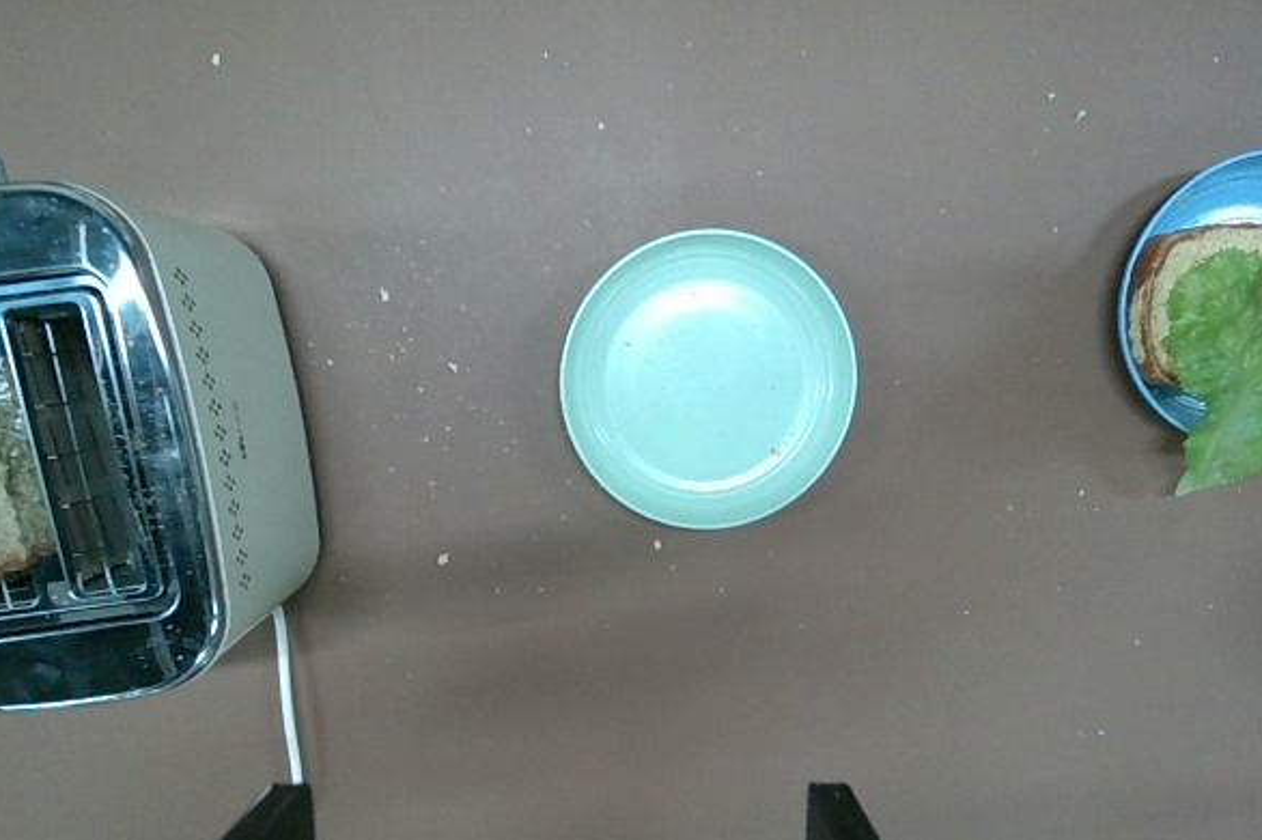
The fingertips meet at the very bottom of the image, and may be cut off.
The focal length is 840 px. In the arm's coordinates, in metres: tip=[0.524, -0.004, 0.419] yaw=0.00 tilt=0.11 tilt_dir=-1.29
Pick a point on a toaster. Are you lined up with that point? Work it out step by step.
Toaster: at (123, 326)
Where the gripper would land: (582, 461)
Gap right in the image ≈ -0.205 m
Gap up in the image ≈ 0.094 m
Image right, in the arm's axes = (cos(yaw), sin(yaw)) = (cos(0.00), sin(0.00)) = (1.000, 0.000)
Image up, in the arm's axes = (-sin(yaw), cos(yaw)) = (0.000, 1.000)
Move = gap right * image right + gap up * image up = -0.205 * (1.000, 0.000) + 0.094 * (0.000, 1.000) = (-0.205, 0.094) m
Target = tip + move = (0.524, -0.004) + (-0.205, 0.094) = (0.319, 0.090) m
Distance to move = sqrt((-0.205)^2 + 0.094^2) = 0.226 m
Lined up (within 0.02 m)? 0.226 >= 0.02, so no
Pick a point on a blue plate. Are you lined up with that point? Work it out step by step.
Blue plate: at (707, 358)
Where the gripper would land: (582, 461)
Gap right in the image ≈ 0.087 m
Gap up in the image ≈ 0.065 m
Image right, in the arm's axes = (cos(yaw), sin(yaw)) = (cos(0.00), sin(0.00)) = (1.000, 0.000)
Image up, in the arm's axes = (-sin(yaw), cos(yaw)) = (0.000, 1.000)
Move = gap right * image right + gap up * image up = 0.087 * (1.000, 0.000) + 0.065 * (0.000, 1.000) = (0.087, 0.065) m
Target = tip + move = (0.524, -0.004) + (0.087, 0.065) = (0.611, 0.061) m
Distance to move = sqrt(0.087^2 + 0.065^2) = 0.109 m
Lined up (within 0.02 m)? 0.109 >= 0.02, so no
